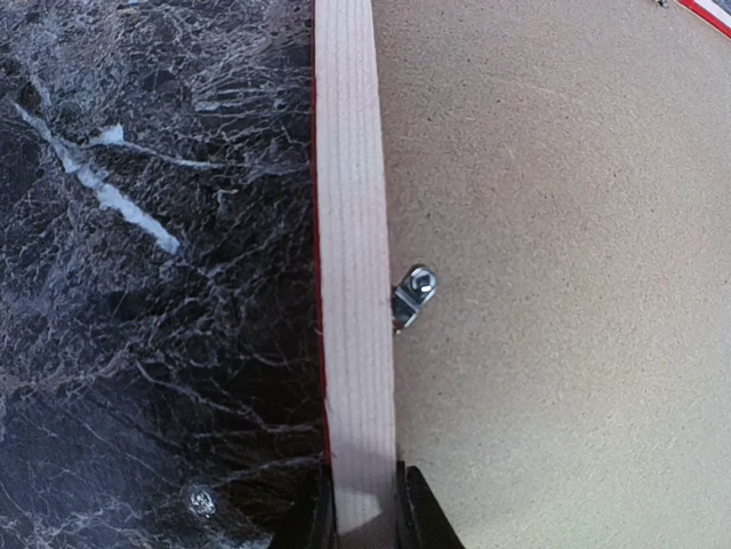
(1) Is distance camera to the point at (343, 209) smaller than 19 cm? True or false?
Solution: True
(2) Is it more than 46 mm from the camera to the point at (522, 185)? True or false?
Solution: True
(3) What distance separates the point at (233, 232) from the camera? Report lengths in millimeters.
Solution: Around 101 mm
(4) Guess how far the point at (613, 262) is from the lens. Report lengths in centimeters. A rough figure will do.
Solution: Around 11 cm
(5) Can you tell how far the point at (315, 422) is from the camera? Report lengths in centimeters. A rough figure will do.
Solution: Around 10 cm
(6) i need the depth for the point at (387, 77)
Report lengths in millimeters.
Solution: Around 100 mm
